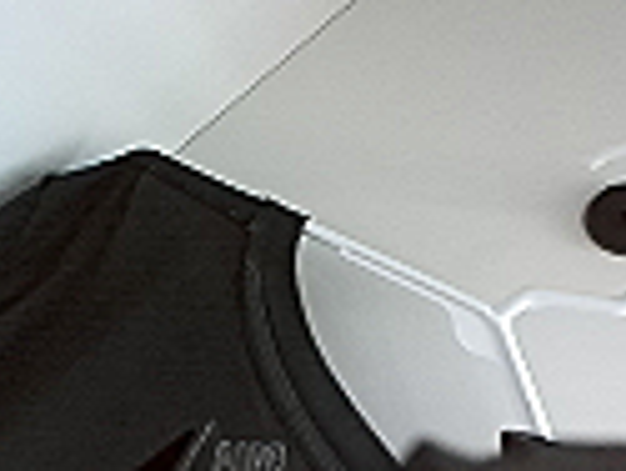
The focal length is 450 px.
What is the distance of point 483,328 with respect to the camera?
24.8cm

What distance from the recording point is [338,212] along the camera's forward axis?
0.28 meters

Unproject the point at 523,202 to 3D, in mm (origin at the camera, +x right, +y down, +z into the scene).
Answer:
(115, -18, 260)

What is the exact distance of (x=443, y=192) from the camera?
0.27 metres

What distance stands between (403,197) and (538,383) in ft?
0.39

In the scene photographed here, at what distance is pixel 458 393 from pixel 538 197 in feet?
0.38

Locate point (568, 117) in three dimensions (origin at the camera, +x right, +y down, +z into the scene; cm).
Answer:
(14.2, -6.6, 26.8)

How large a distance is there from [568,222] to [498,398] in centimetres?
10.0

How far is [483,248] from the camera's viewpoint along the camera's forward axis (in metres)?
0.26

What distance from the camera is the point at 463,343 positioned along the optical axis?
0.810ft

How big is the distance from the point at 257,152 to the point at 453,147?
0.396 feet

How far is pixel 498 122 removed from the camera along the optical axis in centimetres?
27.4

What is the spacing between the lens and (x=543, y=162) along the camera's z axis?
26.4 cm

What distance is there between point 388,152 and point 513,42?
0.323 feet

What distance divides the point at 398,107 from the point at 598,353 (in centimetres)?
17.2

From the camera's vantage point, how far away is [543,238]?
25.4 centimetres

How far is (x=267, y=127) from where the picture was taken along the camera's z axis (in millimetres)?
301

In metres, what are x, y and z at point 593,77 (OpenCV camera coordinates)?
(0.157, -0.089, 0.271)
